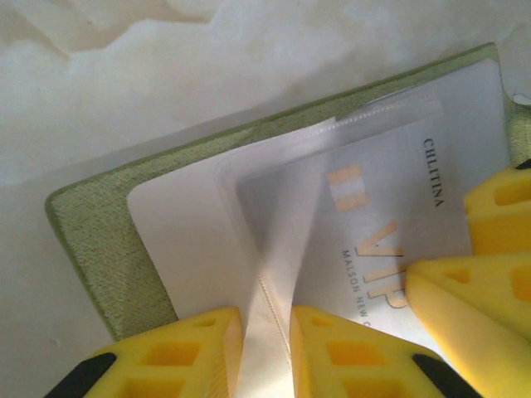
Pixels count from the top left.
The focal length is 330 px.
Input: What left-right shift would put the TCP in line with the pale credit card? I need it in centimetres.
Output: About 2.1 centimeters to the right, I think.
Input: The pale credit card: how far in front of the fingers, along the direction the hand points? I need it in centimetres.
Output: Around 0.6 centimeters to go.
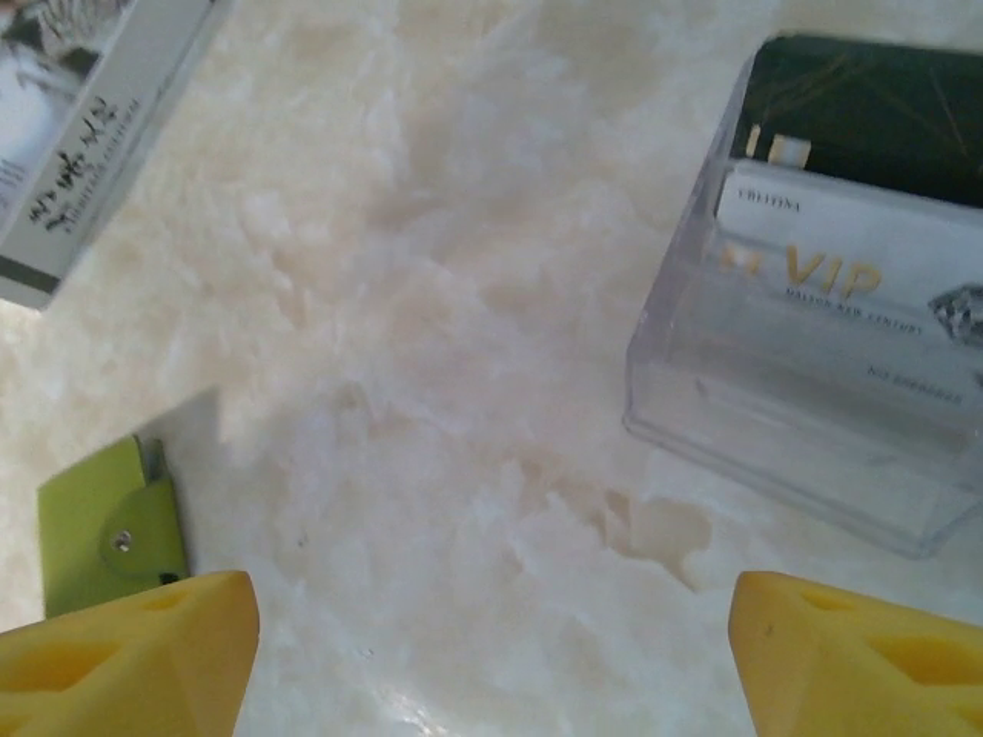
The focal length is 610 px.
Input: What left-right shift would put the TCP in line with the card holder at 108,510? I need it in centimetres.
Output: About 18.9 centimeters to the left, I think.
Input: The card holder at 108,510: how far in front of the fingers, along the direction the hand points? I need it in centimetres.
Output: Around 16.8 centimeters to go.
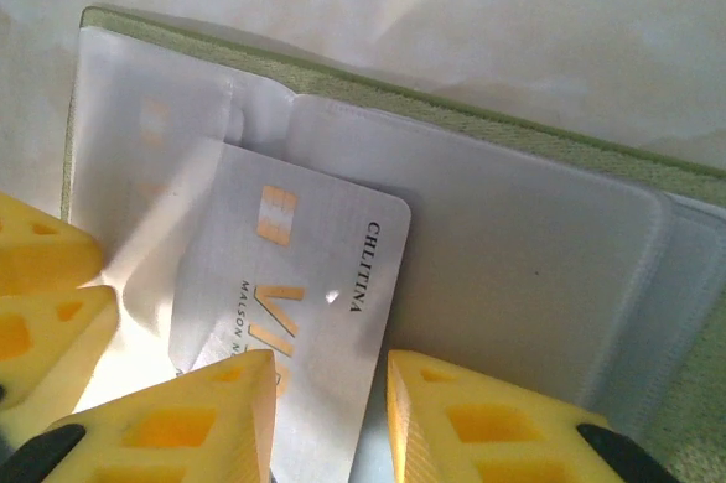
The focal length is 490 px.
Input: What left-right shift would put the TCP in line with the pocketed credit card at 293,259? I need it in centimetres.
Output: About 0.8 centimeters to the left, I think.
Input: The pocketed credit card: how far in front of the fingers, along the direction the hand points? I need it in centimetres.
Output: Around 1.9 centimeters to go.
